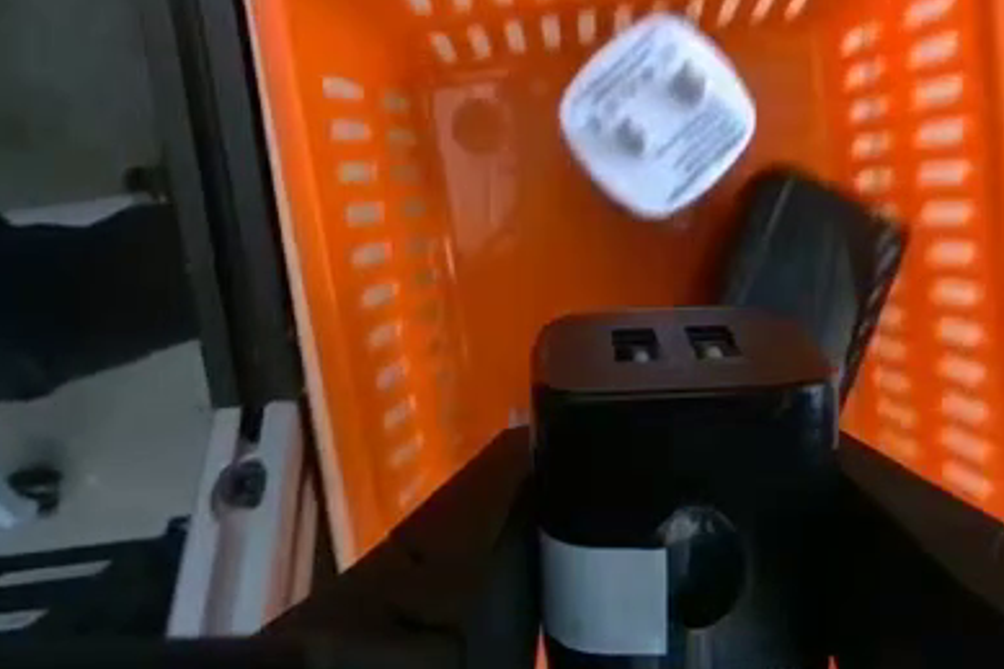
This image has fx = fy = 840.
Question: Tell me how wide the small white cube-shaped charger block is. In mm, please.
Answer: 31 millimeters

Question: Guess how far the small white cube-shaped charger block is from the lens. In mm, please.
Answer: 147 millimeters

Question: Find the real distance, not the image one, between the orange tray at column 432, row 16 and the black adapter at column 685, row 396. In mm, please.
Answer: 99 millimeters

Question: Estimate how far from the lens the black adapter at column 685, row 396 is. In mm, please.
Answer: 84 millimeters

